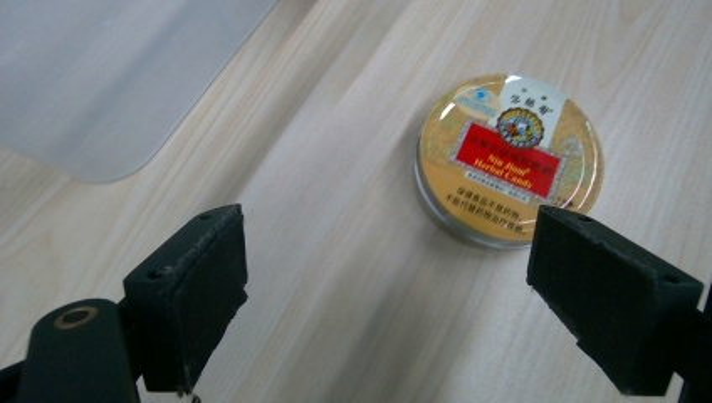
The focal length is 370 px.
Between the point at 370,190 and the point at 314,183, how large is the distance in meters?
0.025

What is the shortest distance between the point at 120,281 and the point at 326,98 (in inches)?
4.80

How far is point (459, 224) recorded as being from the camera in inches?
5.31

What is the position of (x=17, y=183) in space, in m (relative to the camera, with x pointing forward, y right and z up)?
(0.166, -0.156, 0.008)

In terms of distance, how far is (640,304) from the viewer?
0.064 metres

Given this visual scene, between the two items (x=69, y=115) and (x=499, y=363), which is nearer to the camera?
(x=499, y=363)

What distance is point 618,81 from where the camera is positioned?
0.578 feet

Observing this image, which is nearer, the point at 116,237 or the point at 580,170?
the point at 580,170

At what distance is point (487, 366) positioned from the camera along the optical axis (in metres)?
0.141

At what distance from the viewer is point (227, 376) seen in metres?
0.142

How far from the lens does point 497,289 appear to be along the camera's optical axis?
149mm

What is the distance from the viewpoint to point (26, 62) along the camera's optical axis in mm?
186

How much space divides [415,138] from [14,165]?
0.188 metres

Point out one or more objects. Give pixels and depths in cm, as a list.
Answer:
- round candy tin [507,160]: 13.9 cm

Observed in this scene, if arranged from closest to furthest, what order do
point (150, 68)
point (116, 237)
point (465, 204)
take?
point (465, 204) < point (116, 237) < point (150, 68)

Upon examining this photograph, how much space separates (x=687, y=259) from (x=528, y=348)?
0.259 feet

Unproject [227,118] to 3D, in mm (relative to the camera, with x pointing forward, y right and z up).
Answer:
(174, -62, 40)

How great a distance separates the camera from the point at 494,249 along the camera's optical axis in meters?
0.154
